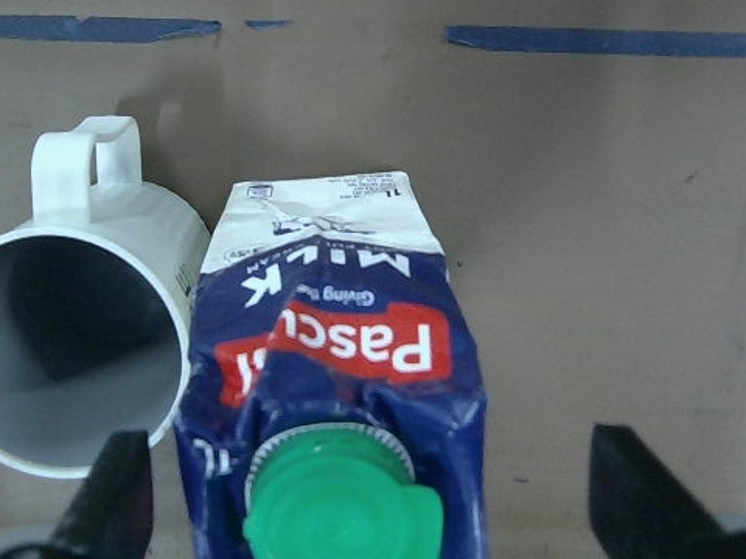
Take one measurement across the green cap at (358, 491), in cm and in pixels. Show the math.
True span ≈ 3.2 cm
Edges: (249, 491), (434, 491)
Apparent span = 434 - 249 = 185 px
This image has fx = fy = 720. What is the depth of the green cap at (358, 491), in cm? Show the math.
Distance = focal length · true span / apparent span = 720 · 3.2 / 185 = 12.5 cm
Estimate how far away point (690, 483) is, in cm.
33.7
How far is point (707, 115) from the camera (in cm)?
29.9
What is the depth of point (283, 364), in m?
0.14
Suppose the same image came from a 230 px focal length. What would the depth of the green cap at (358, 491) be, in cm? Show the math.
Distance = focal length · true span / apparent span = 230 · 3.2 / 185 = 4.0 cm
